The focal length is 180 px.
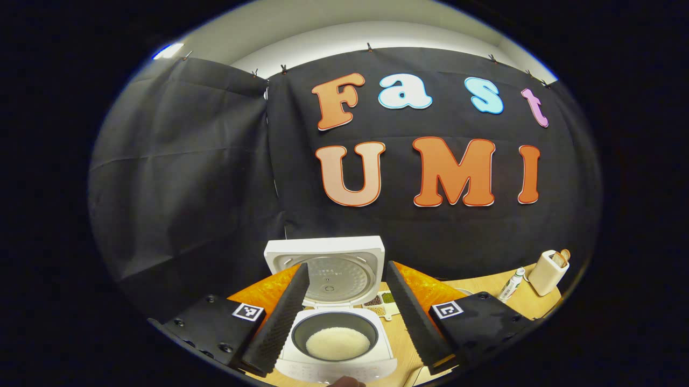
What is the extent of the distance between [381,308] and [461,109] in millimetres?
849

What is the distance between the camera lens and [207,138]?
513mm

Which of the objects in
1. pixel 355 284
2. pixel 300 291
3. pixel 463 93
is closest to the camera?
pixel 300 291

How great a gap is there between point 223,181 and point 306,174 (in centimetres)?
42.3

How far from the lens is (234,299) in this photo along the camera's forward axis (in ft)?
0.23

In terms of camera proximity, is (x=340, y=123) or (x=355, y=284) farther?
(x=340, y=123)

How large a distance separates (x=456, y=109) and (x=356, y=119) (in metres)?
0.44

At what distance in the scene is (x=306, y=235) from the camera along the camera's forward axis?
3.121 feet

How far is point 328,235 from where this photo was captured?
870 mm

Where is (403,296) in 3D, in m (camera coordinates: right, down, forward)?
(0.040, 0.077, 0.092)

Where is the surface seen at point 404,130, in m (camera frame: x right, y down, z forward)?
(0.241, -0.287, 0.605)

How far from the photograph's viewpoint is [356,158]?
28.25 inches

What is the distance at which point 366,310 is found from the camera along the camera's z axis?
366 mm

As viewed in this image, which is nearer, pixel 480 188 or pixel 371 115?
pixel 480 188

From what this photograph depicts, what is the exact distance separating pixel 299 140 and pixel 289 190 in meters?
0.32

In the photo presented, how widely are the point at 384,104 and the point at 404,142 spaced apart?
0.714ft

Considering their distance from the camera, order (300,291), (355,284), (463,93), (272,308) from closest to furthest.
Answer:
1. (272,308)
2. (300,291)
3. (355,284)
4. (463,93)

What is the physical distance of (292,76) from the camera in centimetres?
78.5

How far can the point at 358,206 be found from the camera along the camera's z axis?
2.471 ft

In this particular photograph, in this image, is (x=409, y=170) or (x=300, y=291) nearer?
(x=300, y=291)

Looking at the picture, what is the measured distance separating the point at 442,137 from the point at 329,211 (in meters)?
0.63

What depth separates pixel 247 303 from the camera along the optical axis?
7.0 centimetres

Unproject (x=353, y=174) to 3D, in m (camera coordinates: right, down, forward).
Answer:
(0.046, -0.099, 0.737)
